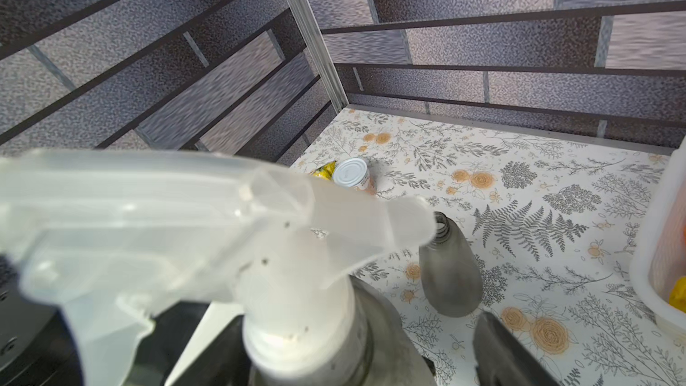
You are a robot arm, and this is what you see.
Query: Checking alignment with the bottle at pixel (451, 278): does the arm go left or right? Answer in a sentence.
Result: In this image, the bottle at pixel (451, 278) sits on the gripper's right.
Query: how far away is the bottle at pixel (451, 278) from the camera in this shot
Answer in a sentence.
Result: From the lens, the bottle at pixel (451, 278) is about 36.9 cm away.
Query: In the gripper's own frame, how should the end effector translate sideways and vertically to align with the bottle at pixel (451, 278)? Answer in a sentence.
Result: Move the gripper 10.8 cm to the right and 19.9 cm down.
